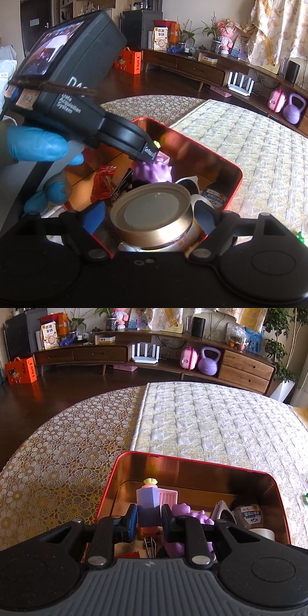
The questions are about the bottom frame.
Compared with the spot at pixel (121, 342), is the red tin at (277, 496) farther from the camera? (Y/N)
N
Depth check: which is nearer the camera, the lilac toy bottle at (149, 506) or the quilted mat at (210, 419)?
the lilac toy bottle
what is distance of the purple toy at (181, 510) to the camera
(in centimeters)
15.5 centimeters
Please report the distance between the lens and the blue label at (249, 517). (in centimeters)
17.8 centimeters
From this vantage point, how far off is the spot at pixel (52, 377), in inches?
62.3 inches
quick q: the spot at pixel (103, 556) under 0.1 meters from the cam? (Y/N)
Y
